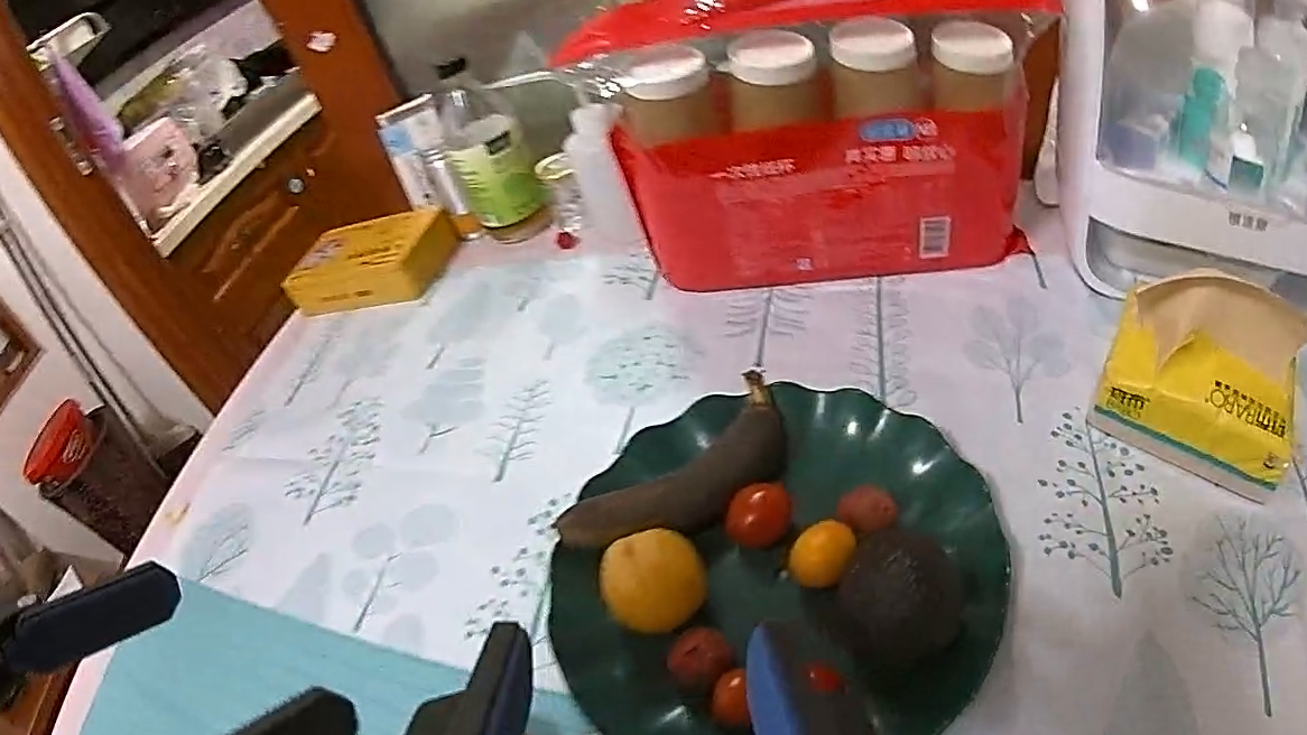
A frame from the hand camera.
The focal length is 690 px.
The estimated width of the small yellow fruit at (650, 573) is 0.05 meters.
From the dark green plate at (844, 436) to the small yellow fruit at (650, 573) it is 0.15 meters.
